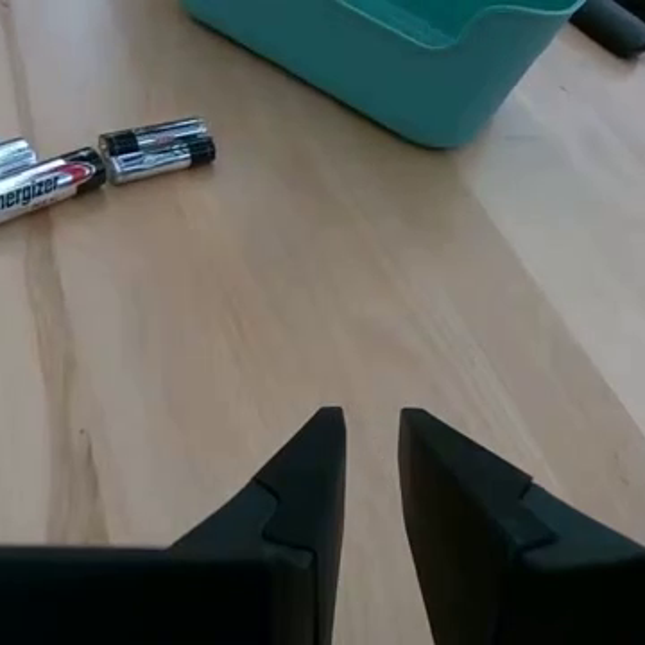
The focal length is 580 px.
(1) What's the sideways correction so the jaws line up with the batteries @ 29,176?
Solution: left 10.9cm
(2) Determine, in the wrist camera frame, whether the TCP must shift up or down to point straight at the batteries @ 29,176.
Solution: up
